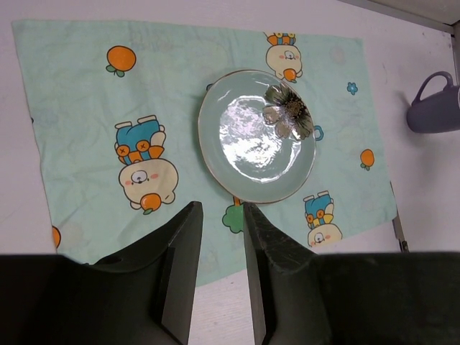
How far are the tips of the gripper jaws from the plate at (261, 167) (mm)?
~278 millimeters
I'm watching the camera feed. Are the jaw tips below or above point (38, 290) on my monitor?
above
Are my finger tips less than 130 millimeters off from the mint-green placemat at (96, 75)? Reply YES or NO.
NO
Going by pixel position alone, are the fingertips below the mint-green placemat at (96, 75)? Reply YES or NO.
YES
